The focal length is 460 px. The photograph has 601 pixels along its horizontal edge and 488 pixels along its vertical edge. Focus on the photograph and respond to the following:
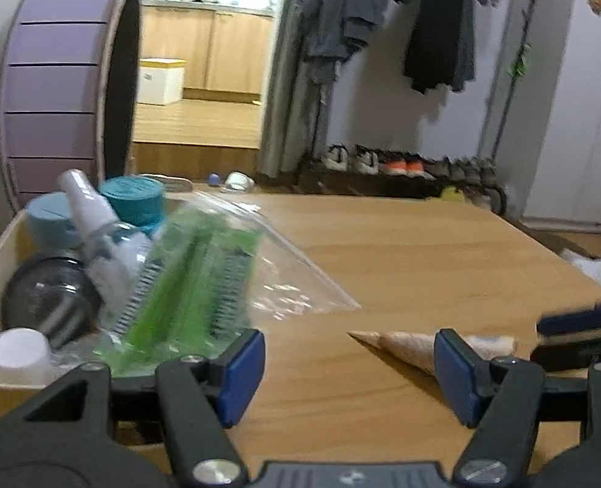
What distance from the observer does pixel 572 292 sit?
425 millimetres

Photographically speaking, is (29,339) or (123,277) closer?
(29,339)

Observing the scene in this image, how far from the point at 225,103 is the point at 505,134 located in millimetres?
2091

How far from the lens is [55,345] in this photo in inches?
8.13

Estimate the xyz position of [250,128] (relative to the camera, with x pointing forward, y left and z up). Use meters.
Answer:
(2.685, 0.309, 0.694)

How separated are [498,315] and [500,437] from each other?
33.1 centimetres

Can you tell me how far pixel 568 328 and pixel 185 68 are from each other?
358.1cm

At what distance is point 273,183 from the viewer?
7.300 ft

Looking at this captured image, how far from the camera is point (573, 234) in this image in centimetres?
221.8

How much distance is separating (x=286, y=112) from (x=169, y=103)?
1.50m

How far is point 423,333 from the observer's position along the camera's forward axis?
1.097ft

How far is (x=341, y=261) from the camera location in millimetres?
429

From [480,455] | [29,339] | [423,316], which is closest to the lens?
[480,455]

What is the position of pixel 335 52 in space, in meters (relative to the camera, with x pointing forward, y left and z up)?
(1.743, -0.129, 0.781)

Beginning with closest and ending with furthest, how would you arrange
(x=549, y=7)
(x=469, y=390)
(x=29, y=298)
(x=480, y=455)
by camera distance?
(x=480, y=455)
(x=469, y=390)
(x=29, y=298)
(x=549, y=7)

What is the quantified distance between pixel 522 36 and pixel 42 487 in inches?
100.34

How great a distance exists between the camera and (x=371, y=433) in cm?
23.7

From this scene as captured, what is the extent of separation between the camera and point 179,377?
9.8 centimetres

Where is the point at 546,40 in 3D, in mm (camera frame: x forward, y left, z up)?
(1876, -1212, 1024)

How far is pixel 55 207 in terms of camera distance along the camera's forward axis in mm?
264

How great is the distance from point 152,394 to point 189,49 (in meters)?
3.67

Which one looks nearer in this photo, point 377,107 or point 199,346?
point 199,346
